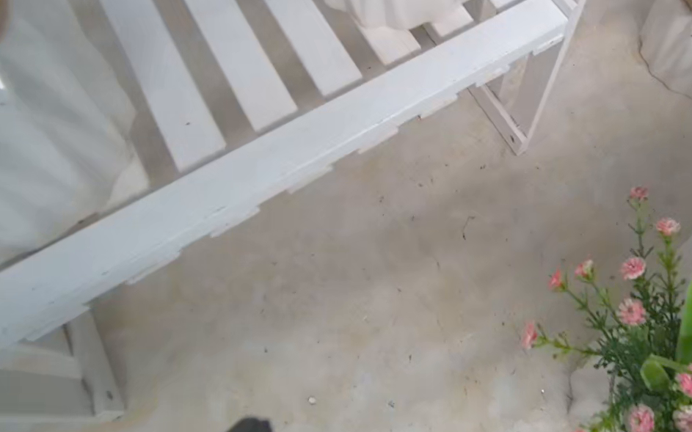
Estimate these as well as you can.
1. Checking: how far is pixel <297, 423> from pixel <266, 156>, in mm? A rough figure will do. Don't use digits.
one hundred sixty-six millimetres
2. closer one? pixel <210, 420> / pixel <266, 156>
pixel <266, 156>
3. What distance separates pixel <297, 423> from the camera, in mm? A rough figure will do. Don't use digits.
three hundred eight millimetres
4. Determine whether pixel <65, 120> is located at a distance greater than 90 millimetres from the camera. Answer yes or no.
yes
5. What is the Euclidean distance between pixel <210, 420> and pixel <65, 120>, in mm? A rough figure will do. Don't use digits.
one hundred eighty-eight millimetres
6. quick q: pixel <79, 62> under 110 millimetres from the cam? Answer yes or no.
no
7. Let me know the depth of pixel <481, 50>. Use mm. A rough figure will do. Don't use digits.
two hundred seven millimetres
